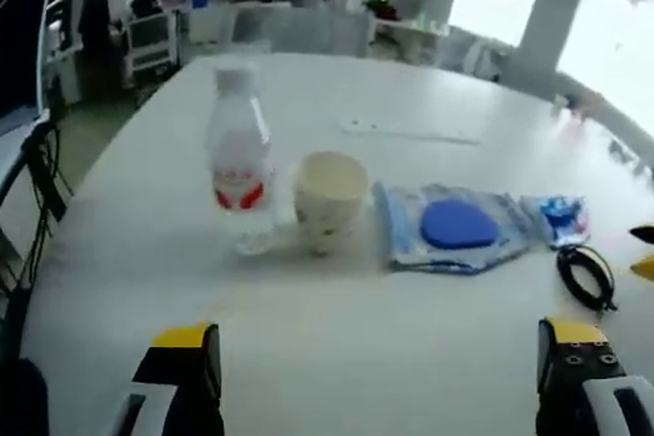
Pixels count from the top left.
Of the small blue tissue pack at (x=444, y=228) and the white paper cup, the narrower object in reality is the white paper cup.
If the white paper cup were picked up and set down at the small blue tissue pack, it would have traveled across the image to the right.
